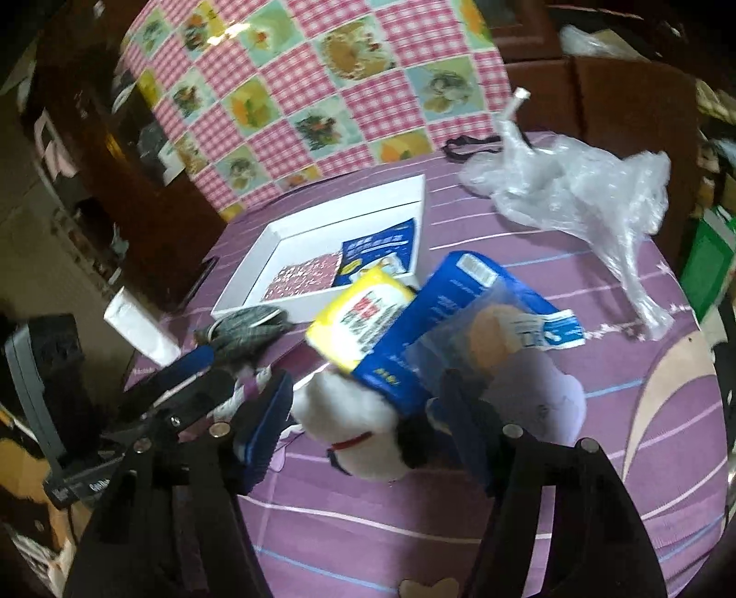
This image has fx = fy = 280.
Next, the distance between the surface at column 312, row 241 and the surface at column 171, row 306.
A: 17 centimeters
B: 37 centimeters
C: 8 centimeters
B
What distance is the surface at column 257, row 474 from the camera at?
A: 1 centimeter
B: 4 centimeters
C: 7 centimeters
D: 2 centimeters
C
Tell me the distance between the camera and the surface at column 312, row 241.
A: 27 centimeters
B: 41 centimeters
B
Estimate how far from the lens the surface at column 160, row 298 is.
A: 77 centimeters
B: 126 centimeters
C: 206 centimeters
B
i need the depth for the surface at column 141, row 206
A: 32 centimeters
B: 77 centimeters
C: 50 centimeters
B
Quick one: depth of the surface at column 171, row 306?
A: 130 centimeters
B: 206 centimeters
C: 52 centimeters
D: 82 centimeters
C
